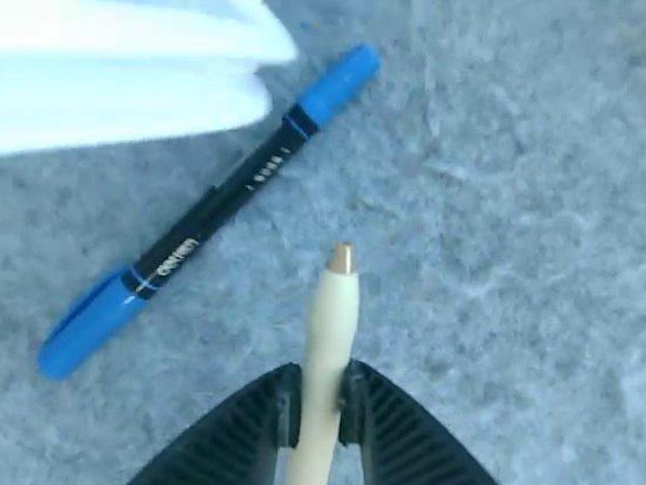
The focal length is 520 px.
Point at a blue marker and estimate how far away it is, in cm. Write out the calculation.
Pixel: (212, 208)
Edges: (40, 370), (376, 57)
Span in the image = √((376 − 40)² + (370 − 57)²) = 459 px
Actual span ≈ 14.0 cm
Depth = focal length × actual span ÷ span in the image = 520 × 14.0 ÷ 459 = 15.9 cm
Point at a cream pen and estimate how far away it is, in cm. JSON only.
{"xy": [328, 325], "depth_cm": 11.8}
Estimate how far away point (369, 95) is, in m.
0.154
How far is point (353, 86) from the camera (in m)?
0.147
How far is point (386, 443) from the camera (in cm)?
10.1
